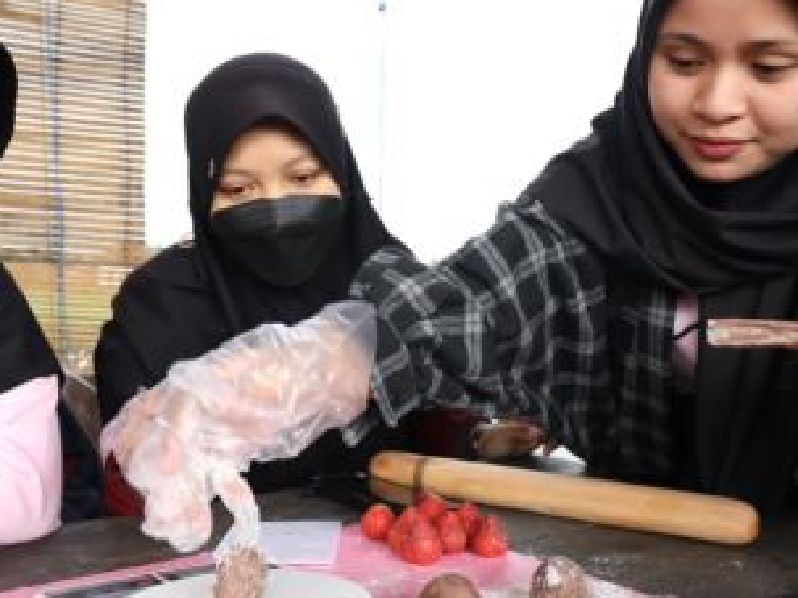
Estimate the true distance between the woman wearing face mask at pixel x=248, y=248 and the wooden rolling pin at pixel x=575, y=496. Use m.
About 0.646m, straight-line.
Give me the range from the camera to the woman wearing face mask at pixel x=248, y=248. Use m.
About 1.558m.
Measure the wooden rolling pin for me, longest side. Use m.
Roughly 0.345m at its longest.
